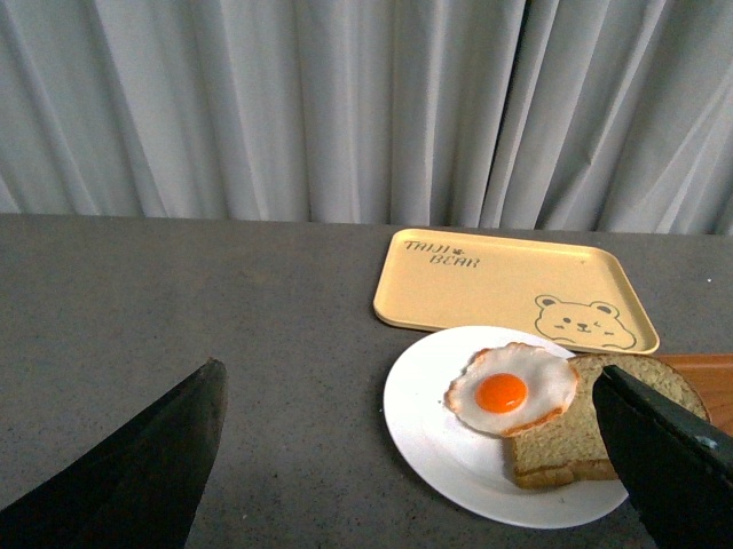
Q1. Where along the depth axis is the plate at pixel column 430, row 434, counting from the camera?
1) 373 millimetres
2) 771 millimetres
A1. 1) 373 millimetres

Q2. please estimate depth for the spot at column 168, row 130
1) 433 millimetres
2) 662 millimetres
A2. 2) 662 millimetres

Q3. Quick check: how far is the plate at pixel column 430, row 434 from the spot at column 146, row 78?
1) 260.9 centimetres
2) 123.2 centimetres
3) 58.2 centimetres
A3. 3) 58.2 centimetres

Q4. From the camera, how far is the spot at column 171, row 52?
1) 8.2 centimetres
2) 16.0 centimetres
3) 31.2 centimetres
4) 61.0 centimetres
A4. 4) 61.0 centimetres

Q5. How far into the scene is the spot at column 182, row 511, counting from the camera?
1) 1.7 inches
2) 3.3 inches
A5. 2) 3.3 inches

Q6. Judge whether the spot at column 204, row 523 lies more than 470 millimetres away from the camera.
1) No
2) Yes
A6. 1) No

